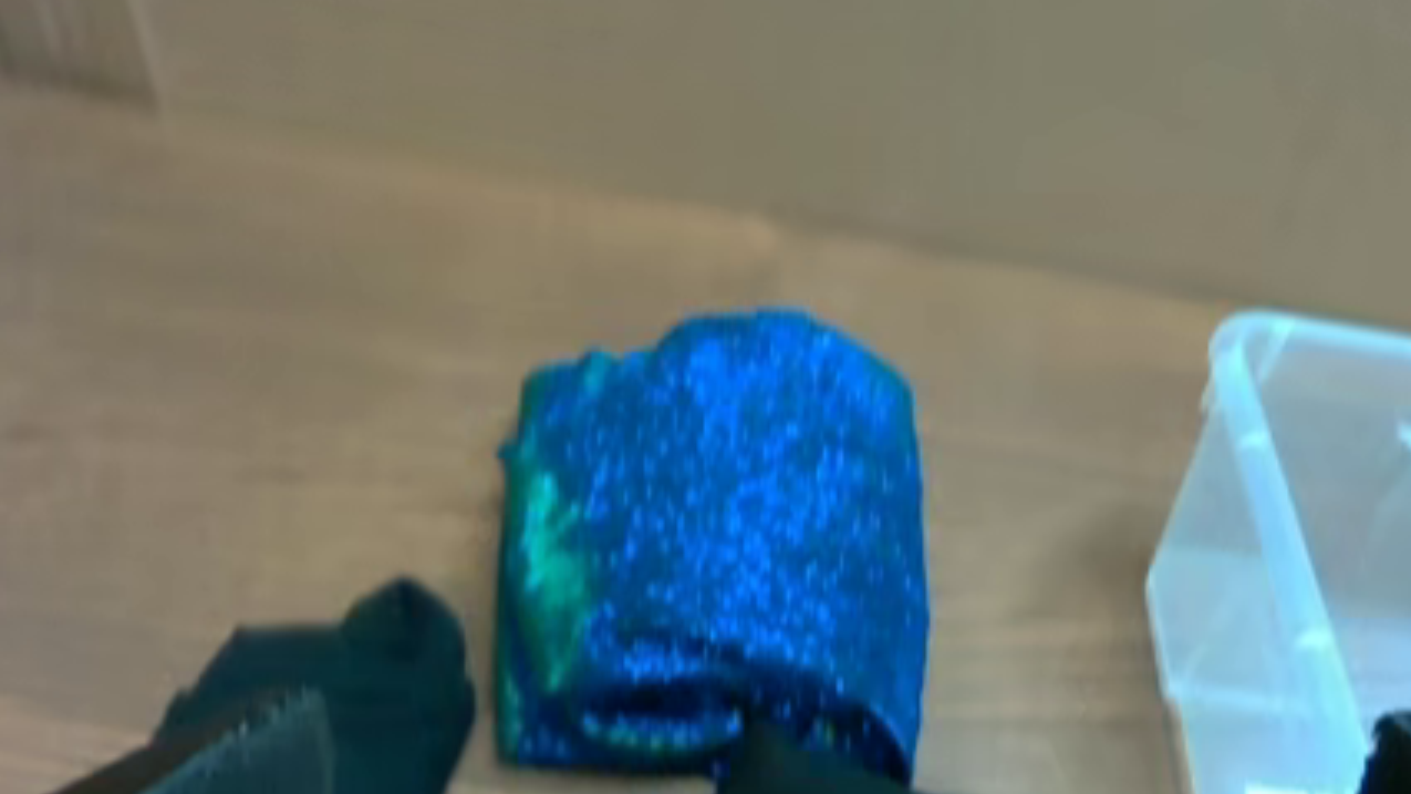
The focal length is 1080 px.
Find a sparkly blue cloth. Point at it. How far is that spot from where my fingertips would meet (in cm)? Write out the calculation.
Where the fingertips would meet: pixel (829, 750), depth ≈ 9.5 cm
Sparkly blue cloth: pixel (715, 496), depth ≈ 39.5 cm
Ahead = object depth − fingertip depth = 39.5 − 9.5 = 30.0 cm
Right of the fingertips ≈ -4.4 cm
Down from the fingertips ≈ 1.3 cm
Distance = √(ahead² + right² + down²) = √(30.0² + (-4.4)² + 1.3²) = 30.3 cm
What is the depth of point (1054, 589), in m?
0.479
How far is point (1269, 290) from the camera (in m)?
0.663
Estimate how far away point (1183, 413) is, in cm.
58.1
